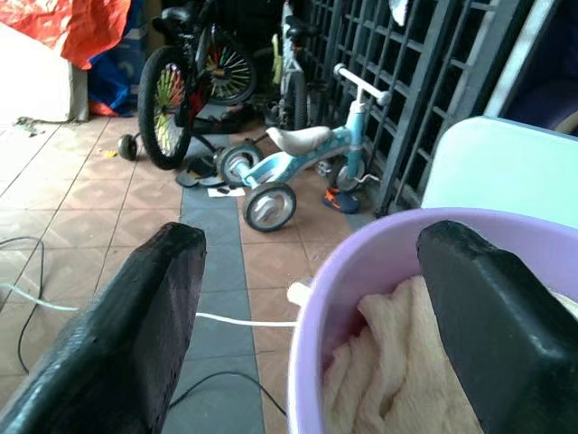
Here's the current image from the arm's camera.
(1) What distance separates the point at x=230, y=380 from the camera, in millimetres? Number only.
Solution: 813
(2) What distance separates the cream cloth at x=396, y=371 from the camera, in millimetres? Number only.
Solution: 250
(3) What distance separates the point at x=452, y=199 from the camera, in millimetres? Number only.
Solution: 401
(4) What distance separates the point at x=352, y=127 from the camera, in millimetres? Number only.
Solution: 1310
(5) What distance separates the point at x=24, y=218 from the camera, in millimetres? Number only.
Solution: 1160
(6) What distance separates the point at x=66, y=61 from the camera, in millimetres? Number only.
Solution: 1616
